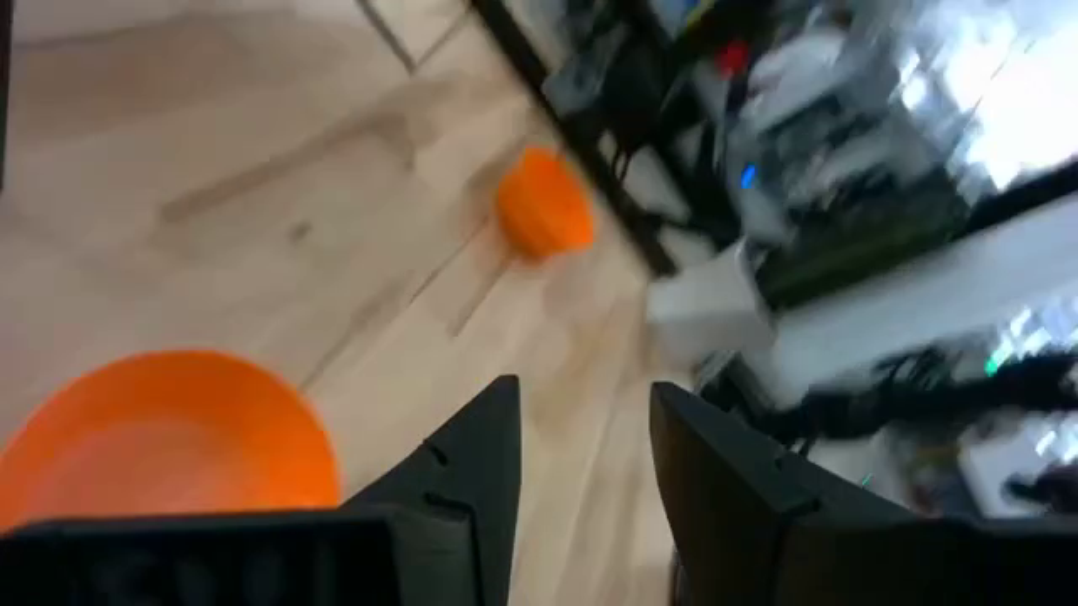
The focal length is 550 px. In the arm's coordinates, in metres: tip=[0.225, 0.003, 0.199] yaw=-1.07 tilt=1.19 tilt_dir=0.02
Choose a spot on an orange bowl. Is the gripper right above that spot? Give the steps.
Orange bowl: pixel (177, 435)
Spot straight below the gripper: (193, 545)
Offset right in the image ≈ -0.022 m
Offset up in the image ≈ 0.039 m
Image right, in the arm's axes = (cos(yaw), sin(yaw)) = (cos(-1.07), sin(-1.07)) = (0.480, -0.877)
Image up, in the arm's axes = (-sin(yaw), cos(yaw)) = (0.877, 0.480)
Move = offset right × image right + offset up × image up = -0.022 × (0.480, -0.877) + 0.039 × (0.877, 0.480) = (0.024, 0.038) m
Goal = tip + move = (0.225, 0.003) + (0.024, 0.038) = (0.249, 0.041) m
Length of the move = √(0.024² + 0.038²) = 0.045 m
Lined up (within 0.02 m)? 0.045 ≥ 0.02, so no
